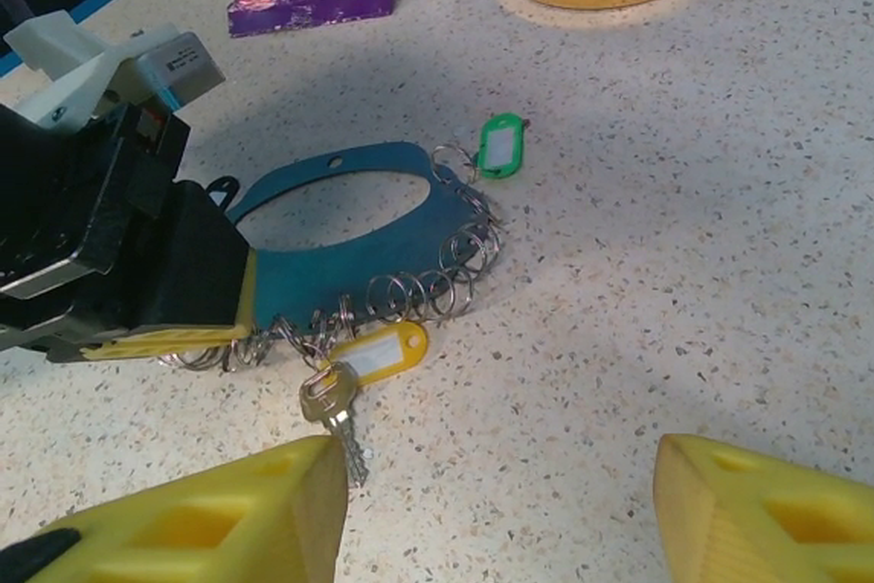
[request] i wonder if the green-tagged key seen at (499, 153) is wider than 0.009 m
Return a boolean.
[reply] True
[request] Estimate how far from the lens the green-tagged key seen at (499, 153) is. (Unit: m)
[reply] 0.307 m.
